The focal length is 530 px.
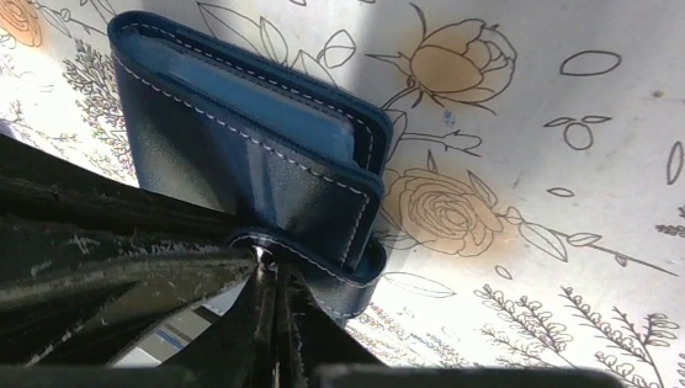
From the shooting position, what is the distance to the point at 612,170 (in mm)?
98

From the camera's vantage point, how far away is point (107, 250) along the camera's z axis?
0.10m

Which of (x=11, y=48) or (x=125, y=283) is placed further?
(x=11, y=48)

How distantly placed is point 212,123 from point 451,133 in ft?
0.17

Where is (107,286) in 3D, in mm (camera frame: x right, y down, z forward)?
(-49, 19, 105)

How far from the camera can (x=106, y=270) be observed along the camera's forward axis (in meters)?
0.10

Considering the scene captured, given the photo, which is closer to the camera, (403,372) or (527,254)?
(403,372)

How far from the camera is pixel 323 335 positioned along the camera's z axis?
0.09 meters

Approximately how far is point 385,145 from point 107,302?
69 mm

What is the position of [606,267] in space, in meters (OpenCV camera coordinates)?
(0.053, 0.015, 0.113)

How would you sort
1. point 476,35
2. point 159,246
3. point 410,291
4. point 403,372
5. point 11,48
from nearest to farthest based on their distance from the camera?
point 403,372 → point 476,35 → point 159,246 → point 410,291 → point 11,48

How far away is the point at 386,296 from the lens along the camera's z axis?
161 mm

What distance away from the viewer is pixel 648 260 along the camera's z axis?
107mm

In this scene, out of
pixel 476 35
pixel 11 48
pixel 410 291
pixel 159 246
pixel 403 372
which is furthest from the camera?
pixel 11 48

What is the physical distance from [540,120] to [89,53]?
0.417 feet

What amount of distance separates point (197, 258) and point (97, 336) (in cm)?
3.0

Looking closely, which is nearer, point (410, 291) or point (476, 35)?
point (476, 35)

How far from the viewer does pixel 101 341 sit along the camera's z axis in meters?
0.12

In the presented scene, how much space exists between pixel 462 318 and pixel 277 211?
60mm

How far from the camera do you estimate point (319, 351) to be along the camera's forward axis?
0.08 m

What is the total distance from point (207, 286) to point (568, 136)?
87 millimetres

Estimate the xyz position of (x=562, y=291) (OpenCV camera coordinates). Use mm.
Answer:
(48, 22, 124)

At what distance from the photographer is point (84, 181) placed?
113mm
